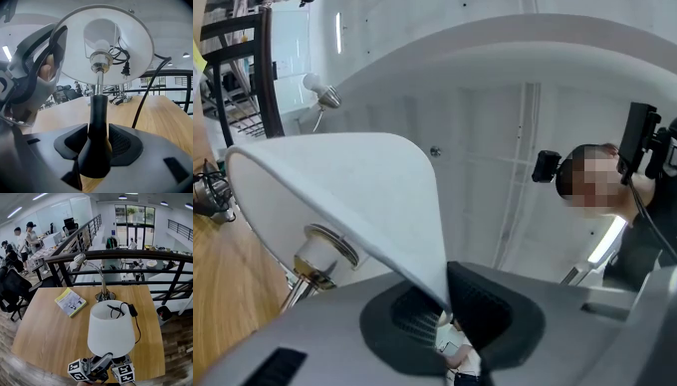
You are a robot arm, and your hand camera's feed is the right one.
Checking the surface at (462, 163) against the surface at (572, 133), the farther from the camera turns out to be the surface at (462, 163).
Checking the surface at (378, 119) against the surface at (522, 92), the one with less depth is the surface at (522, 92).
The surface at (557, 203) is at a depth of 2.0 m.
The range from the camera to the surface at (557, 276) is 2.5 m.
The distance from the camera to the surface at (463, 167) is 3.0 m.
